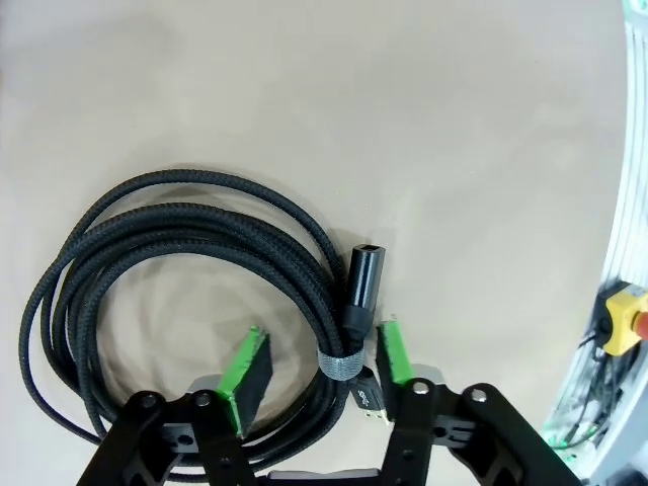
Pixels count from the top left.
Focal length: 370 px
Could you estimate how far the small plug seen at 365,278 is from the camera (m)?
0.131 metres

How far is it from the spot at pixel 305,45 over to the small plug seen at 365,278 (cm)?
8.6 centimetres

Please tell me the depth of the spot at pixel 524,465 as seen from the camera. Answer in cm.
7.0 centimetres

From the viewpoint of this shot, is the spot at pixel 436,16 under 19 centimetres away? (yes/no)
yes

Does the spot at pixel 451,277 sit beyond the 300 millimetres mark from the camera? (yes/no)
no

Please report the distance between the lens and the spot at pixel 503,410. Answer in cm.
9.1 centimetres

